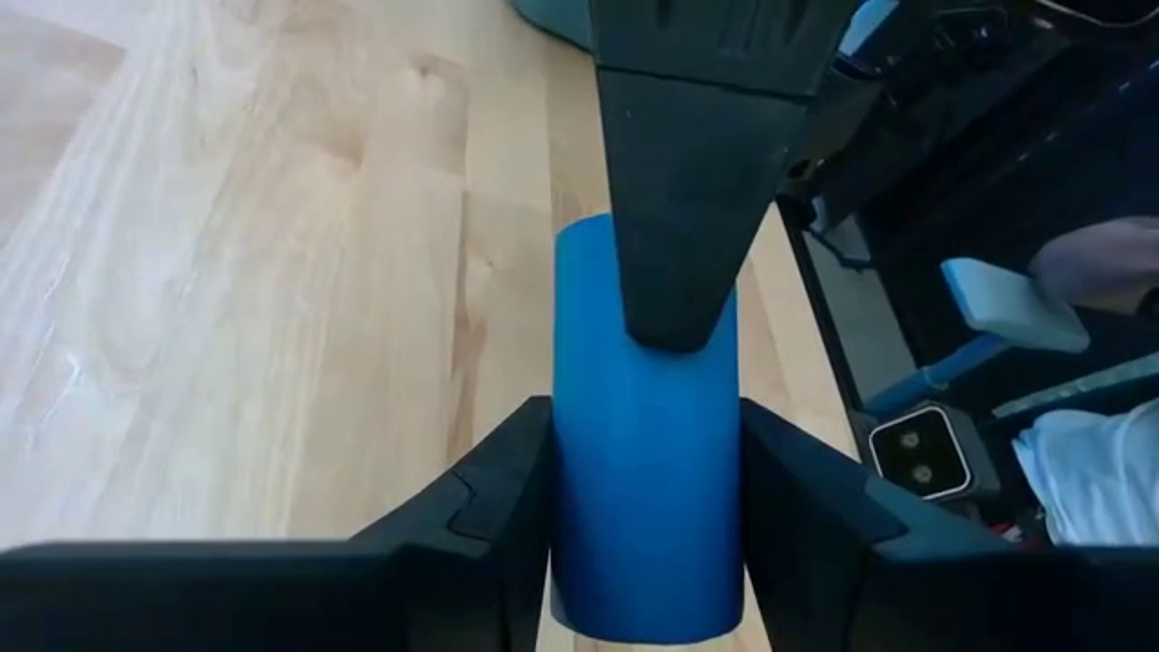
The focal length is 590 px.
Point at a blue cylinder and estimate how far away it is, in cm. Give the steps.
Position in the image: (645, 546)
Edge pixels: (556, 430), (737, 430)
Span in pixels = 737 − 556 = 181 px
Physical span ≈ 2.7 cm
Distance from the camera = focal length × physical span ÷ span in pixels = 590 × 2.7 ÷ 181 = 8.8 cm
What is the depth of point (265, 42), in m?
0.270
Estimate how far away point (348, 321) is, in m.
0.218
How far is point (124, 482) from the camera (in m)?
0.160
